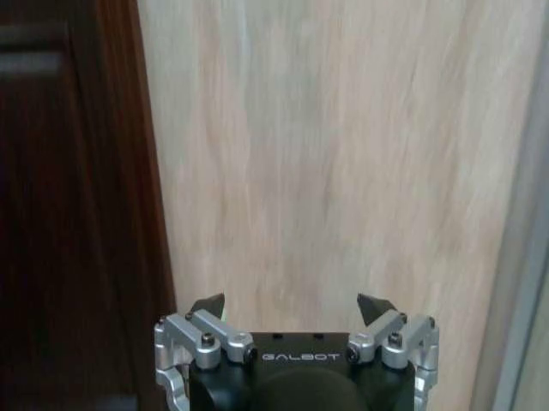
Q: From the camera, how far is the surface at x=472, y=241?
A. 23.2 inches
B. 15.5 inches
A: B
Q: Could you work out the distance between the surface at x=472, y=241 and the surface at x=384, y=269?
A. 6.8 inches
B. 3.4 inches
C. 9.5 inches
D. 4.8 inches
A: D
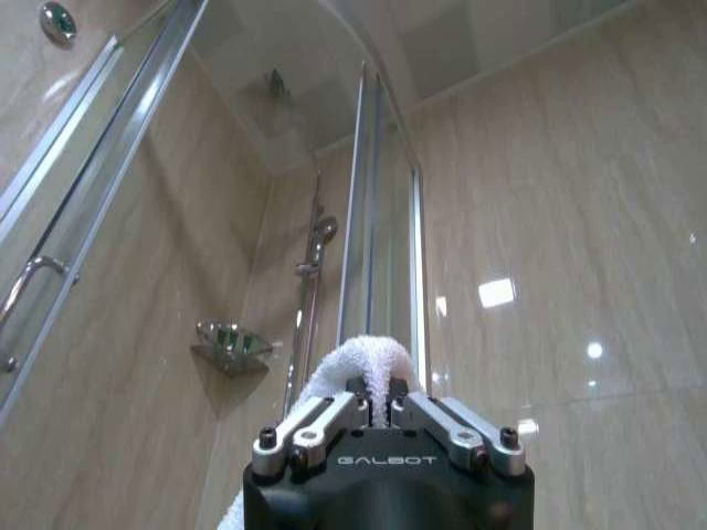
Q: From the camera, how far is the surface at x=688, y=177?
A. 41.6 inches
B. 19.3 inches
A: A
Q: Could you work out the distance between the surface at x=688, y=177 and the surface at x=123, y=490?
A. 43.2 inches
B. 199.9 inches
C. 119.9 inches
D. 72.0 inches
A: D
